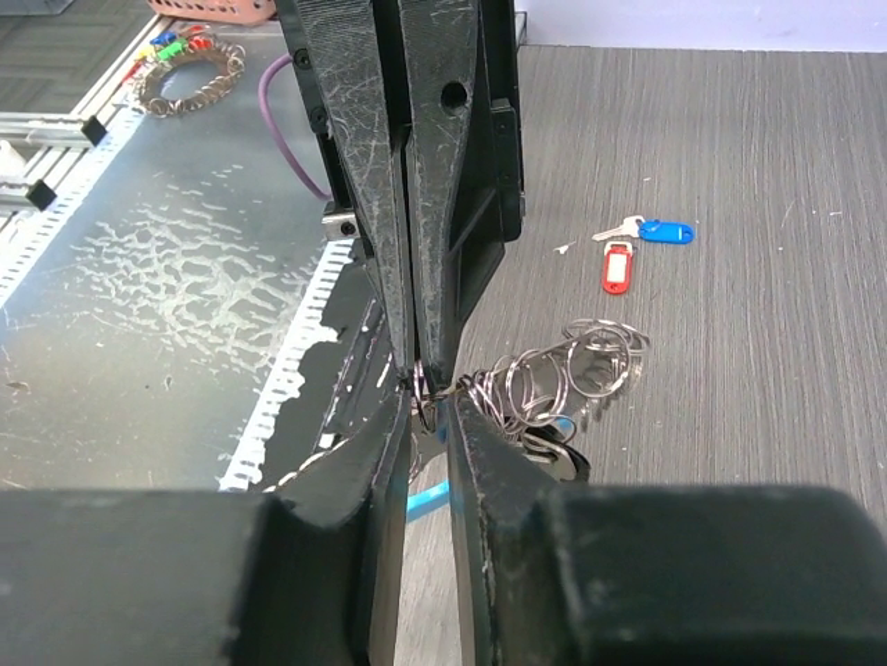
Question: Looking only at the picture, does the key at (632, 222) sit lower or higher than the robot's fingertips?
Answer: Higher

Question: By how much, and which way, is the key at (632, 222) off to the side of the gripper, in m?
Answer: Right: 0.188 m

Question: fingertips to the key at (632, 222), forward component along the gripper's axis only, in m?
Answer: 0.332 m

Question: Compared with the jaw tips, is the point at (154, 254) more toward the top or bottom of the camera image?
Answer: Top

